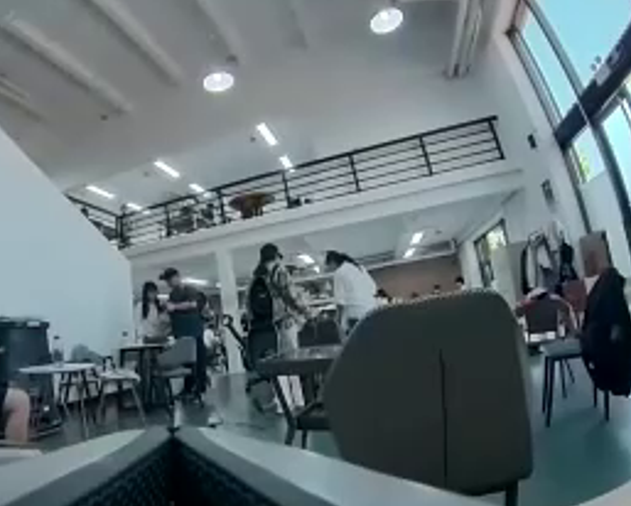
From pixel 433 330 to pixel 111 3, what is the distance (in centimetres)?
614.2

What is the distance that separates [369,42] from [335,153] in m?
2.179

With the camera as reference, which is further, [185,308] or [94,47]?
[94,47]

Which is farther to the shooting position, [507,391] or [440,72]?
[440,72]

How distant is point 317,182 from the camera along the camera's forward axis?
6686 mm

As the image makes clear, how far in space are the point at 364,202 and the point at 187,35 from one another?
415.0cm

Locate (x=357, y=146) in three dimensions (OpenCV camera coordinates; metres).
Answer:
(0.782, -1.865, 6.659)

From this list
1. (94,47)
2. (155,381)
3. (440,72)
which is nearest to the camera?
(155,381)

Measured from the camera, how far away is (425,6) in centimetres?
558.3

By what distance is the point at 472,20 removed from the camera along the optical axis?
5.057 meters

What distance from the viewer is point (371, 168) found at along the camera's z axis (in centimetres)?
647.9

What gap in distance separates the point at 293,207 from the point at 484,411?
6.084 m

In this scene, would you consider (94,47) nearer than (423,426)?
No

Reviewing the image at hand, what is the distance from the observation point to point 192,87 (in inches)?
270.95

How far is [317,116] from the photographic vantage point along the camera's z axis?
6745 millimetres

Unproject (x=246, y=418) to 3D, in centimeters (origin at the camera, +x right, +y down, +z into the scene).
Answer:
(-54.6, 149.1, 314.8)

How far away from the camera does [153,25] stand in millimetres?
5113

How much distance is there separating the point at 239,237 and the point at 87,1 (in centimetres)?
465.5

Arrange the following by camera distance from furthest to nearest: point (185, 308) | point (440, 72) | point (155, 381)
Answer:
point (440, 72) → point (185, 308) → point (155, 381)

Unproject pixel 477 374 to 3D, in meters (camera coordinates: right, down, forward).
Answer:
(0.313, 0.223, 0.709)

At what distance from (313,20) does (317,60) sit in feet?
2.586

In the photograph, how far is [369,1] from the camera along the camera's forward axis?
5.774m

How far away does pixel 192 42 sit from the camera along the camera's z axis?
5.775 m
